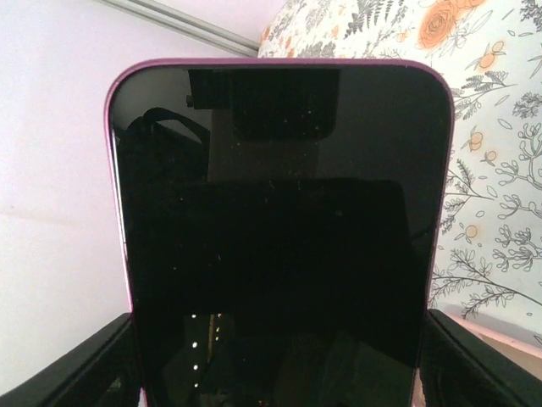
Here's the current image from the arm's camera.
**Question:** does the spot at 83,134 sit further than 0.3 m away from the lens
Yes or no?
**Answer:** Yes.

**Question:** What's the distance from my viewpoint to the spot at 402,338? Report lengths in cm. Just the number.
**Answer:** 8.8

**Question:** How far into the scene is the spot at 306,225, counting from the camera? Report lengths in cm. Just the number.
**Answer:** 7.9

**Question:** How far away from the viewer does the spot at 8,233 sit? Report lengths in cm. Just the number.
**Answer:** 60.0

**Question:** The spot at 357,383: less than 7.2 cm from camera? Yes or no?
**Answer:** No.

